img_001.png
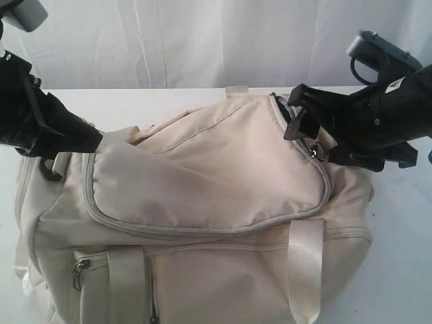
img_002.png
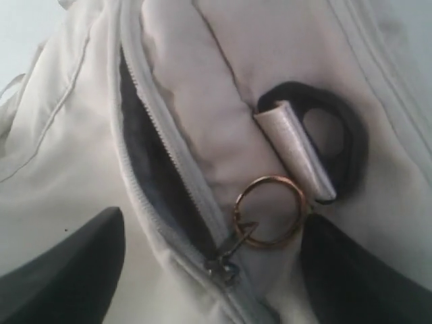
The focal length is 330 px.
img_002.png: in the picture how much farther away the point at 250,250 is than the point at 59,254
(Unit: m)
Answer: About 0.032 metres further away.
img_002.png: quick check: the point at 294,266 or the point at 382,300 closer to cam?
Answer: The point at 382,300, it seems.
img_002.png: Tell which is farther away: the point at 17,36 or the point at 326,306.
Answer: Farther: the point at 17,36
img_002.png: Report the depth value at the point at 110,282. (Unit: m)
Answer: That's 0.106 metres.
